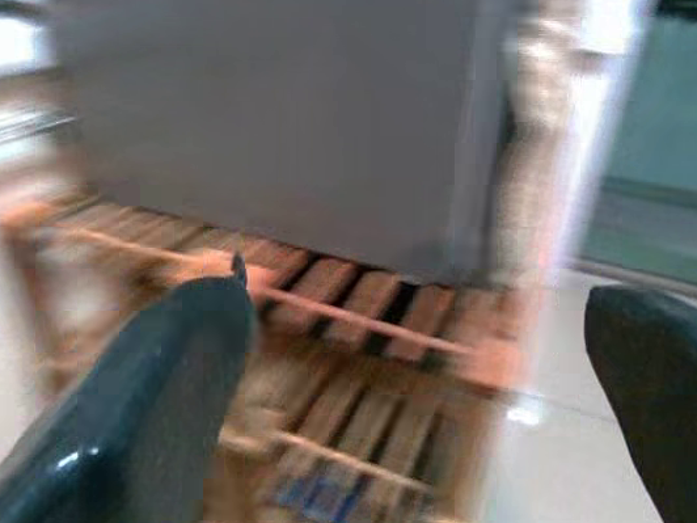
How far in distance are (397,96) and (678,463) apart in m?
0.351

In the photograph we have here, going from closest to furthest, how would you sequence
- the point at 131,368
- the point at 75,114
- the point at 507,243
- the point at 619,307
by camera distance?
the point at 131,368 < the point at 619,307 < the point at 507,243 < the point at 75,114

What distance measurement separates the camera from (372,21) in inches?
14.69

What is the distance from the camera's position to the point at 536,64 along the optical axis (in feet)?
1.116

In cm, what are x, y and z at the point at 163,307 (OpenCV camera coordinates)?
(-2.7, 0.7, 8.0)

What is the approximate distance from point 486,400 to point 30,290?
491 millimetres

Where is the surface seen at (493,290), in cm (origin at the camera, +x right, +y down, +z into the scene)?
(11.8, 2.4, 43.2)

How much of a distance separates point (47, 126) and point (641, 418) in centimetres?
61.1

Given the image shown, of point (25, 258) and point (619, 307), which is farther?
point (25, 258)

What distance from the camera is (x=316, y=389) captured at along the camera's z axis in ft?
1.714

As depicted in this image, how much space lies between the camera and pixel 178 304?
80 millimetres

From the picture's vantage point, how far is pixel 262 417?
0.559 meters

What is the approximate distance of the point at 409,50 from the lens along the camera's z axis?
1.218ft

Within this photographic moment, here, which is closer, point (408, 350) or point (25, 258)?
point (408, 350)

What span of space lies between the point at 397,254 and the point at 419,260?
0.020 meters

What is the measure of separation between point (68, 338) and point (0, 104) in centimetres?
26.5

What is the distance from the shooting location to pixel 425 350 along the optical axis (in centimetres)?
41.5

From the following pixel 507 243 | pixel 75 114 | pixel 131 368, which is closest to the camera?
pixel 131 368

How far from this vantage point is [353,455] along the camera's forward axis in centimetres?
54.1

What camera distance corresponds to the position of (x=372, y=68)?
0.390m

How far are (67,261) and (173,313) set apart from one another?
0.571m

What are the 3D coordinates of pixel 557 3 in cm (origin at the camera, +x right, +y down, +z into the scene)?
(13.2, -16.3, 32.7)
